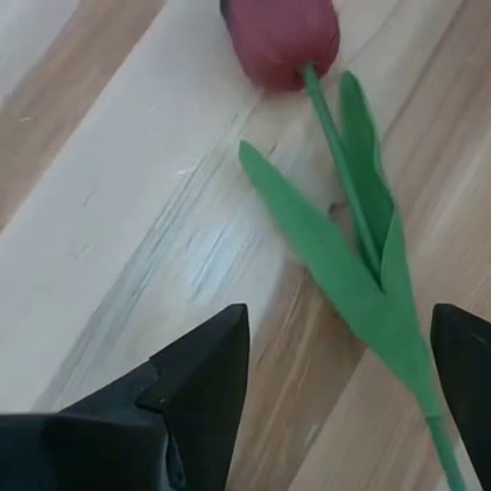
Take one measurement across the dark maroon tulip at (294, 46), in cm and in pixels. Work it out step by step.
Real size: about 3.6 cm
Endpoints: (233, 46), (338, 46)
Apparent size = 338 - 233 = 105 px
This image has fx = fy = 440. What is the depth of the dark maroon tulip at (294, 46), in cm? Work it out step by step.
Depth = focal length * real size / apparent size = 440 * 3.6 / 105 = 15.1 cm
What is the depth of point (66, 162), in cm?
16.1
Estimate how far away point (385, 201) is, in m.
0.149
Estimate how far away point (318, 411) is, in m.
0.153
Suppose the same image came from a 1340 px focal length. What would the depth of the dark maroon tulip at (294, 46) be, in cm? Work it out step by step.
Depth = focal length * real size / apparent size = 1340 * 3.6 / 105 = 45.9 cm
